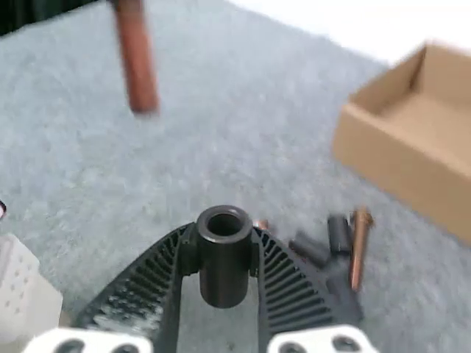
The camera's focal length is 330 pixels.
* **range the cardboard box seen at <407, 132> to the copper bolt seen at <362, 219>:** 15.4 cm
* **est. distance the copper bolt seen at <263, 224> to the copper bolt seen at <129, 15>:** 22.7 cm
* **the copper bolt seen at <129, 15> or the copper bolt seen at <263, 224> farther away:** the copper bolt seen at <263, 224>
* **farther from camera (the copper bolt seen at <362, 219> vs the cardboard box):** the cardboard box
